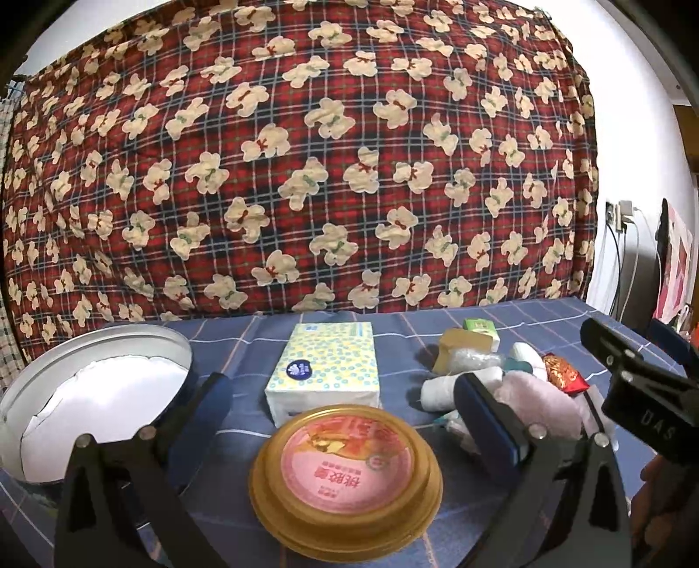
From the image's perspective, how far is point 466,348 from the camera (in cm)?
23.1

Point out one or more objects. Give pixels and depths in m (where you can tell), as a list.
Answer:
- red plaid bear-print blanket [306,153]: 0.362 m
- round metal tin [96,393]
- pink towel [542,406]: 0.129 m
- dotted tissue pack [326,367]: 0.225 m
- gold-rimmed pink bowl [345,472]: 0.125 m

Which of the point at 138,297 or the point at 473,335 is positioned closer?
the point at 473,335

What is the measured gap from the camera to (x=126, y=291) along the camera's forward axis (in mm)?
415

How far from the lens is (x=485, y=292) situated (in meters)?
0.51

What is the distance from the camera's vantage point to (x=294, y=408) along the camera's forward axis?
0.21m

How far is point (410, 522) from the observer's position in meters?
0.10

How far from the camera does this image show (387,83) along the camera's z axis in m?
0.33

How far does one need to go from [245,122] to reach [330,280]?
0.987 feet

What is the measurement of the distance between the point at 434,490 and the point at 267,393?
147 mm

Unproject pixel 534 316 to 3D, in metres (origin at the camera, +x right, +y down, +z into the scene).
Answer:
(0.396, 0.035, 0.444)

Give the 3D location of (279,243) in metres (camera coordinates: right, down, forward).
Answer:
(-0.099, -0.089, 0.412)

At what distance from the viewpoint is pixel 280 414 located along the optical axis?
213 millimetres

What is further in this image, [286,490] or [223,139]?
[223,139]

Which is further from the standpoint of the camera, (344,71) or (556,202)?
(556,202)

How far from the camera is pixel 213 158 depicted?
0.34 meters

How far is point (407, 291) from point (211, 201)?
378mm
